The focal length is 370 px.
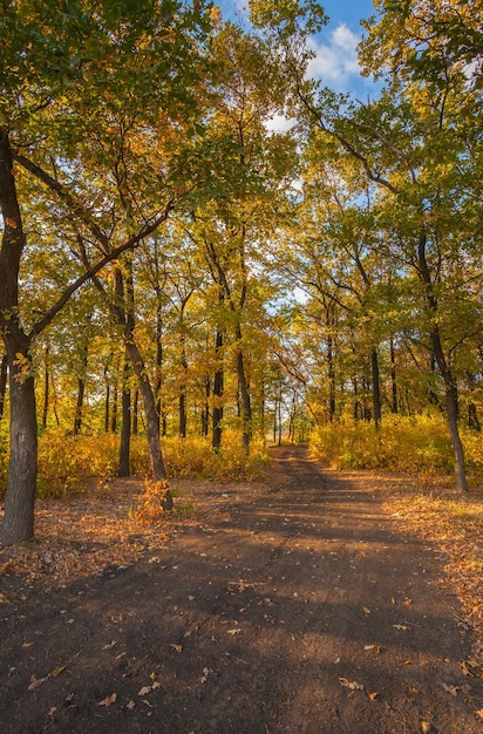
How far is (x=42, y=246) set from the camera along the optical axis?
977cm

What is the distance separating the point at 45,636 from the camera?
3947mm

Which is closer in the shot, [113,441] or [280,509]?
[280,509]

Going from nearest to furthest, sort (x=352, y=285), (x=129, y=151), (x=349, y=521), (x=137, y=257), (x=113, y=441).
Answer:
(x=129, y=151) < (x=349, y=521) < (x=137, y=257) < (x=113, y=441) < (x=352, y=285)

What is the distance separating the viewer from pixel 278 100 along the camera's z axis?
12008 mm

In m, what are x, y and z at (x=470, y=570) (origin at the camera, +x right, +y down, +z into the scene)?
(3.53, 3.13, 5.67)

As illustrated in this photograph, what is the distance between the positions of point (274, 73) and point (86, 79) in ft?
30.2

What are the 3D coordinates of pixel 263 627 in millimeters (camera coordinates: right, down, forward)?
(248, 2984, 4215)

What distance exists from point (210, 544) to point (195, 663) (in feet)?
11.2

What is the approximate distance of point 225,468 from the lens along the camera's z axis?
46.4 ft

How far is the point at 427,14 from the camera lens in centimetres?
810

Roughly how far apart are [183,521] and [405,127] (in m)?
12.1

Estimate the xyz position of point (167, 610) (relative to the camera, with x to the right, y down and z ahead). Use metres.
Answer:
(-0.92, 3.00, 4.55)

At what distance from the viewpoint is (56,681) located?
3.27 meters

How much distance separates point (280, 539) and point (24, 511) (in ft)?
15.3

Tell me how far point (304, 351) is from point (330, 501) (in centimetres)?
1664

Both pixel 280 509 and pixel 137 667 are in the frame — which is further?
pixel 280 509

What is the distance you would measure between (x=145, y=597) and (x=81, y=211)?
6027 millimetres

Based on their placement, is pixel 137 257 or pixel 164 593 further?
pixel 137 257

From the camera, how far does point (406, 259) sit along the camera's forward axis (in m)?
12.3

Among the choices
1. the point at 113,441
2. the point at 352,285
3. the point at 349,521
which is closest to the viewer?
the point at 349,521

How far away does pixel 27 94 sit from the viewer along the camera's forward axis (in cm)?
539

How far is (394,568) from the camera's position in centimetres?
595
